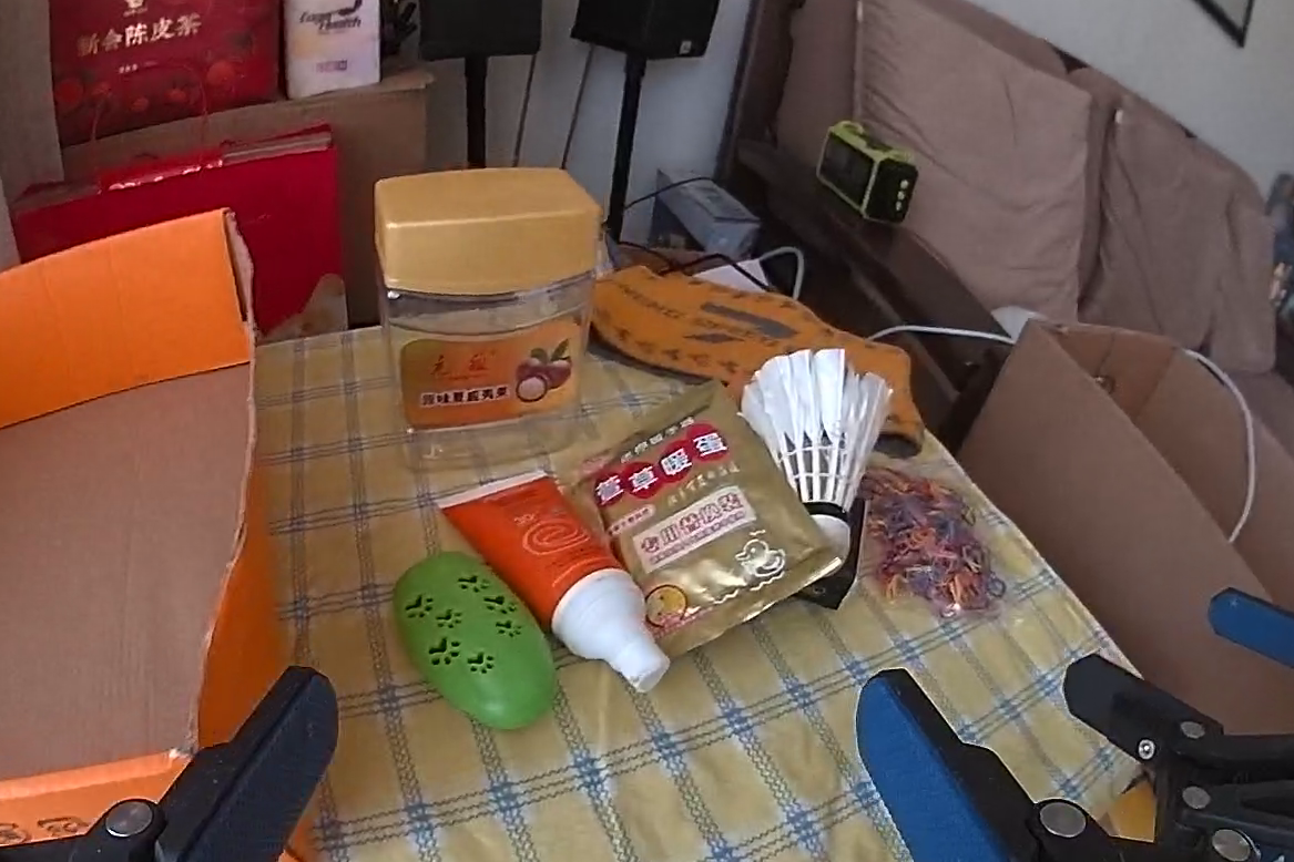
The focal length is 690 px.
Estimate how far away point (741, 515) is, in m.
0.263
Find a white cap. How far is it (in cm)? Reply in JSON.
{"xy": [600, 619], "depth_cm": 23.1}
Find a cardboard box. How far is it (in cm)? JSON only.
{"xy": [378, 124], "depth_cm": 56.9}
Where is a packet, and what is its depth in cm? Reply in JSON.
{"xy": [699, 509], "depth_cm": 27.3}
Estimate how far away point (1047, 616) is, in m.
0.287
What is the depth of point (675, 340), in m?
0.405
